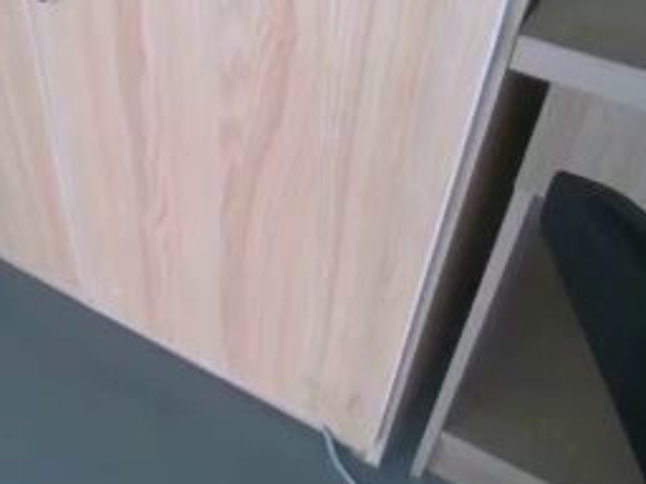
Checking: how far is the point at (299, 202) from the cabinet doors @ (185, 74) in mm? Digits only. 156
Checking: how far is the point at (319, 149) from the point at (427, 296) in mm? Digits only. 177
Checking: how far is the point at (306, 397) from the point at (54, 321) in mm? Digits only. 389
Checking: how far is the point at (243, 379) from the point at (296, 157) in mm? Digits only. 396
Depth of the cabinet doors @ (185, 74) from the viewer in mm? Digits only. 710
Is the distance from the camera to the point at (243, 379) greater than the distance to the point at (299, 202)? Yes or no? yes
The point at (54, 321) vs the point at (427, 296): how much deeper into the scene is the first in mm? Digits only. 339
